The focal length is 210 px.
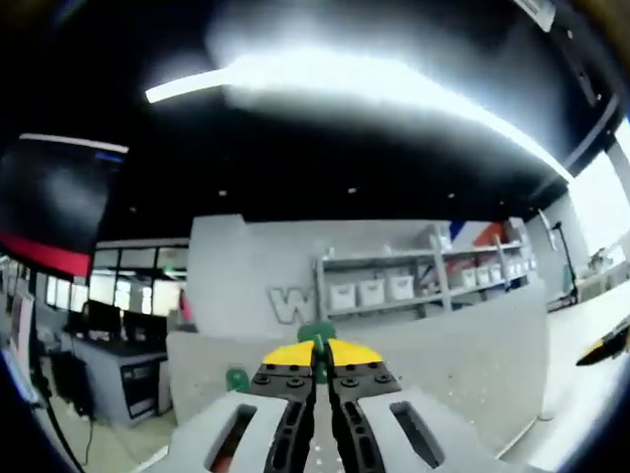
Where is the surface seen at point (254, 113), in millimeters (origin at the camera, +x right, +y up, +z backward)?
(-542, 1095, -1622)

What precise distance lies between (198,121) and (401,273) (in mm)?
3141

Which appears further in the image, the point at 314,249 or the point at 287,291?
the point at 314,249

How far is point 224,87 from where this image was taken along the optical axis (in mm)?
1345

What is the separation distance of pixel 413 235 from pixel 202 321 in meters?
3.269

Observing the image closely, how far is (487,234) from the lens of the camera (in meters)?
3.367

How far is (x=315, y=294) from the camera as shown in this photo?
2.664 m

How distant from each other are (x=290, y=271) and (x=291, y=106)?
195.0 centimetres

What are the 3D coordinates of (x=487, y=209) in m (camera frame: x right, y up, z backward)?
(3.292, 0.532, -3.091)

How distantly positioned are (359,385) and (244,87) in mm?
1934

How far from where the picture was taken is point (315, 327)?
0.128 m

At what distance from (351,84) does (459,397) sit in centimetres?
181.9

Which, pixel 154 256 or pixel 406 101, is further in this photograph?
pixel 154 256

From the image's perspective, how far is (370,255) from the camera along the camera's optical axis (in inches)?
91.50

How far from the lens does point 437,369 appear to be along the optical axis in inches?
7.78

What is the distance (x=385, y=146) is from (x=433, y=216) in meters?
1.817

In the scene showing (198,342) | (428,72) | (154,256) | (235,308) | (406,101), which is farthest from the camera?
(154,256)

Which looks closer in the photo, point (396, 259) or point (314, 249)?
point (396, 259)

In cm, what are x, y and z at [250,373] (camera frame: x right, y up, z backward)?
(-6.8, -14.3, -18.3)

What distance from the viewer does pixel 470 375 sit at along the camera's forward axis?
0.193m

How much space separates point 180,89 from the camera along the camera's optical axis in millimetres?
1058

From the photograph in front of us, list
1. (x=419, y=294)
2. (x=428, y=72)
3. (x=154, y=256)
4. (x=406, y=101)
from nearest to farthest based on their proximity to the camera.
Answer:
(x=428, y=72) < (x=406, y=101) < (x=419, y=294) < (x=154, y=256)

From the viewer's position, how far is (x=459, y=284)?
247.6cm
